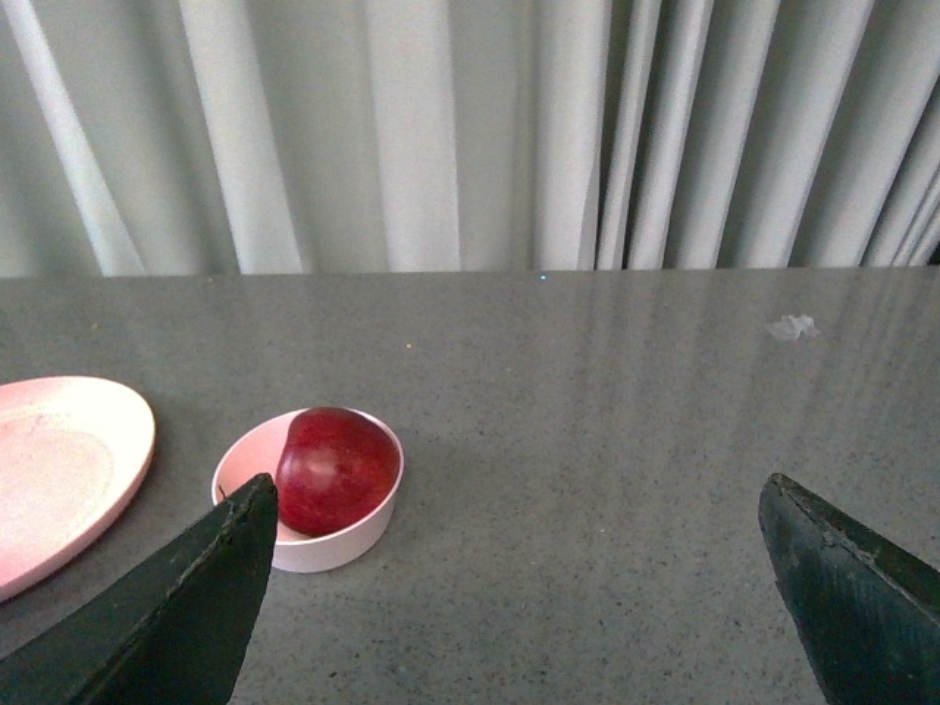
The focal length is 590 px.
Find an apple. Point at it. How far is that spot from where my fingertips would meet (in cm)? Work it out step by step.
Where the fingertips would meet: at (516, 490), depth ≈ 10.0 cm
Apple: at (338, 466), depth ≈ 35.0 cm
Forward = object depth - fingertip depth = 35.0 - 10.0 = 25.0 cm
Right of the fingertips ≈ -8.7 cm
Down from the fingertips ≈ 4.1 cm
Distance = √(forward² + right² + down²) = √(25.0² + (-8.7)² + 4.1²) = 26.8 cm
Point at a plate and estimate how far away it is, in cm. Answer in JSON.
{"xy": [77, 434], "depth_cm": 47.0}
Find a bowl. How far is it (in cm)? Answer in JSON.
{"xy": [256, 451], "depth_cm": 41.6}
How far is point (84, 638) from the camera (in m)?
0.063
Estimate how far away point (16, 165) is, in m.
0.678
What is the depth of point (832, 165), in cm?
66.3
